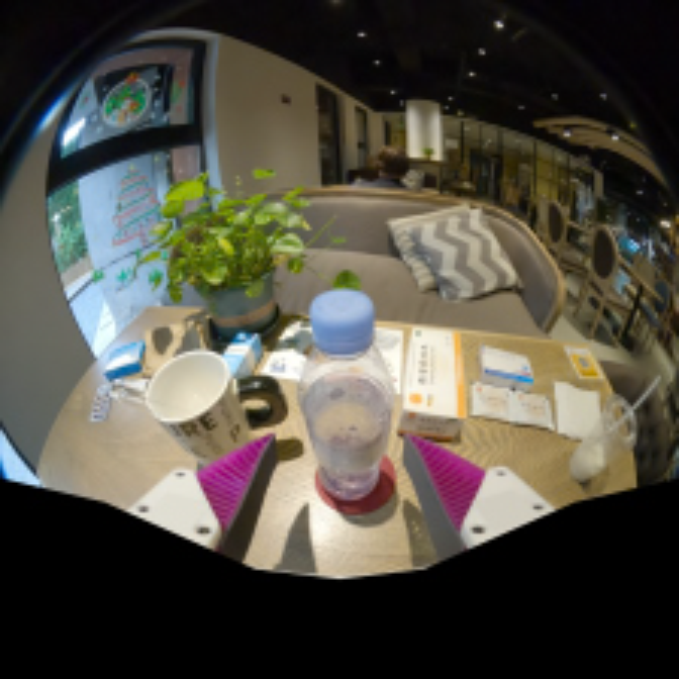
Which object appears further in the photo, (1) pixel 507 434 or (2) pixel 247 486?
(1) pixel 507 434

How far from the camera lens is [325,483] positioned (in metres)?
0.221

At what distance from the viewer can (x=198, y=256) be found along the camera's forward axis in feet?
1.160

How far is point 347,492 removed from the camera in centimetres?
21.3

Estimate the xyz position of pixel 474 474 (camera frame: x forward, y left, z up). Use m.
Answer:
(0.094, -0.059, -0.060)

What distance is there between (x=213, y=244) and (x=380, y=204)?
41.17 inches

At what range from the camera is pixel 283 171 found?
2.089 m

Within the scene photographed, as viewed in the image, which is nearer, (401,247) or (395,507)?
(395,507)

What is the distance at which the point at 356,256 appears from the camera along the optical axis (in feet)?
4.120

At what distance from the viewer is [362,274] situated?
1114mm

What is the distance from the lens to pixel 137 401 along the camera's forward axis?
0.338 m

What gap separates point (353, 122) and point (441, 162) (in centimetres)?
169.4

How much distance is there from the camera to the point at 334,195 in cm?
121.6

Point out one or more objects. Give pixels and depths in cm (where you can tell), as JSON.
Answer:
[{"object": "red round coaster", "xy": [362, 504], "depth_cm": 23.6}, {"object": "potted green plant", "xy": [228, 244], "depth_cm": 32.4}, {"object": "wooden table", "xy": [486, 456], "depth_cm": 26.8}, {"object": "white mug", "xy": [198, 398], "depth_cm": 25.5}, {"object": "grey sofa", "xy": [441, 259], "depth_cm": 98.0}, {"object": "clear plastic water bottle", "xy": [350, 401]}]

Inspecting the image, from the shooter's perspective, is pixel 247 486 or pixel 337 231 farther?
pixel 337 231

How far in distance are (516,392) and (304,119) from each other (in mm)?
3199

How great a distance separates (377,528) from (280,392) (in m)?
0.173

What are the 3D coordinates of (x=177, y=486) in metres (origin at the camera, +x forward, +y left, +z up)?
(0.077, 0.065, -0.059)
